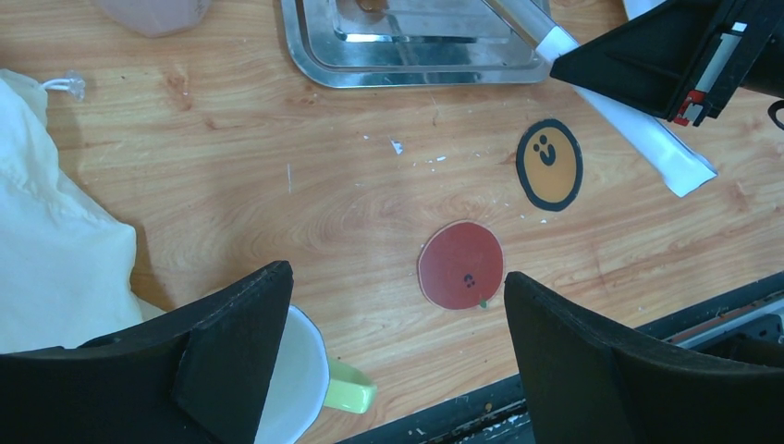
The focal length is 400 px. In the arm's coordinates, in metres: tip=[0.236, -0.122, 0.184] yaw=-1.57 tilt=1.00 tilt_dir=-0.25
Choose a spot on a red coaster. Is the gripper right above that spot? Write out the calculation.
Red coaster: at (461, 265)
Spot straight below the gripper: (318, 265)
Offset right in the picture ≈ 0.129 m
Offset up in the picture ≈ 0.002 m
Picture right, in the arm's axes = (cos(yaw), sin(yaw)) = (cos(-1.57), sin(-1.57)) = (0.001, -1.000)
Picture up, in the arm's axes = (-sin(yaw), cos(yaw)) = (1.000, 0.001)
Move = offset right * picture right + offset up * picture up = 0.129 * (0.001, -1.000) + 0.002 * (1.000, 0.001) = (0.002, -0.129) m
New position = tip + move = (0.236, -0.122) + (0.002, -0.129) = (0.238, -0.251) m
Distance to move = sqrt(0.002^2 + (-0.129)^2) = 0.129 m
Lined up (within 0.02 m)? 0.129 >= 0.02, so no
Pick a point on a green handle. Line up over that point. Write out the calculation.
Green handle: at (349, 388)
Spot straight below the gripper: (318, 265)
Offset right in the picture ≈ 0.004 m
Offset up in the picture ≈ -0.065 m
Picture right, in the arm's axes = (cos(yaw), sin(yaw)) = (cos(-1.57), sin(-1.57)) = (0.001, -1.000)
Picture up, in the arm's axes = (-sin(yaw), cos(yaw)) = (1.000, 0.001)
Move = offset right * picture right + offset up * picture up = 0.004 * (0.001, -1.000) + (-0.065) * (1.000, 0.001) = (-0.065, -0.004) m
New position = tip + move = (0.236, -0.122) + (-0.065, -0.004) = (0.171, -0.126) m
Distance to move = sqrt((-0.065)^2 + (-0.004)^2) = 0.065 m
Lined up to begin with (within 0.02 m)? 0.065 >= 0.02, so no
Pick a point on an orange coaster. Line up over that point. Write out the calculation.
Orange coaster: at (549, 165)
Spot straight below the gripper: (318, 265)
Offset right in the picture ≈ 0.225 m
Offset up in the picture ≈ 0.102 m
Picture right, in the arm's axes = (cos(yaw), sin(yaw)) = (cos(-1.57), sin(-1.57)) = (0.001, -1.000)
Picture up, in the arm's axes = (-sin(yaw), cos(yaw)) = (1.000, 0.001)
Move = offset right * picture right + offset up * picture up = 0.225 * (0.001, -1.000) + 0.102 * (1.000, 0.001) = (0.102, -0.225) m
New position = tip + move = (0.236, -0.122) + (0.102, -0.225) = (0.338, -0.347) m
Distance to move = sqrt(0.102^2 + (-0.225)^2) = 0.247 m
Lined up to begin with (within 0.02 m)? 0.247 >= 0.02, so no
